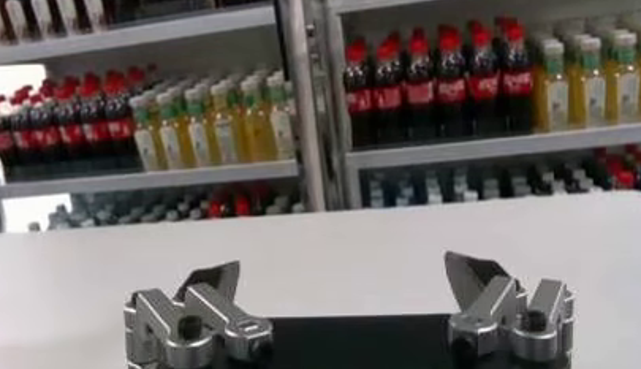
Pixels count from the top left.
Question: Given the surface at (280, 304) and the surface at (510, 171), return the one closer to the camera. Format: JSON
Answer: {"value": "surface at (280, 304)"}

Question: The surface at (81, 220) and the surface at (527, 106): distance? Measure in metres. Format: JSON
Answer: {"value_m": 1.22}

Question: For this image, is the surface at (136, 2) less than 3 m away from the camera? Format: JSON
Answer: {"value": true}

Question: i need the depth for the surface at (459, 48)
Measure in metres. Format: JSON
Answer: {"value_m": 1.15}

Question: Find the depth of the surface at (32, 81). Measure in metres. Format: JSON
Answer: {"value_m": 1.82}

Question: Length of the straight line joining the surface at (136, 2) and the surface at (510, 171)? Measure in metres. Format: JSON
Answer: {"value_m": 1.03}

Question: Distance from camera to the surface at (527, 106): does it exceed 2 m? Format: JSON
Answer: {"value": false}

Question: What's the camera's distance to the surface at (81, 220)? Measure in metres. Format: JSON
Answer: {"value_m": 1.51}

